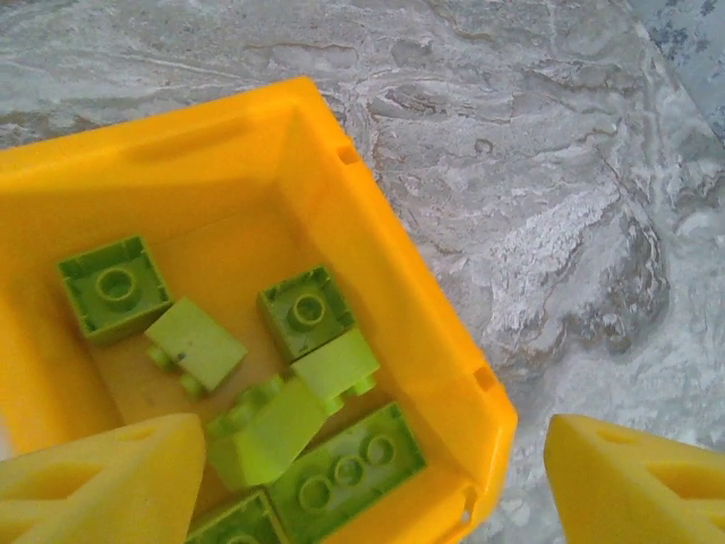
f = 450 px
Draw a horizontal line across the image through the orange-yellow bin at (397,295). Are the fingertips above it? no
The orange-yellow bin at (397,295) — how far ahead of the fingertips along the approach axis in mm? 69 mm
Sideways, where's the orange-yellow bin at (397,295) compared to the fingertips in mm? right by 8 mm
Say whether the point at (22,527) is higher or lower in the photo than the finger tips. lower
